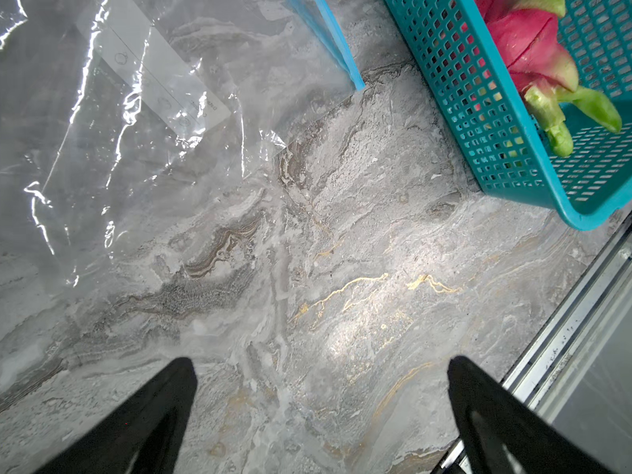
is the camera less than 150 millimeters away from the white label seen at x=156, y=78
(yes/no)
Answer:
no
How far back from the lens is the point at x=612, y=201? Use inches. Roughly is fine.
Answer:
~9 inches
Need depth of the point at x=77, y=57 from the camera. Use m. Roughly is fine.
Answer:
~0.23 meters
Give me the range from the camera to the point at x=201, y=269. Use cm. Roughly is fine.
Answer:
~25 centimeters
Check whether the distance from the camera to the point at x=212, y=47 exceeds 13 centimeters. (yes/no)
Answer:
yes
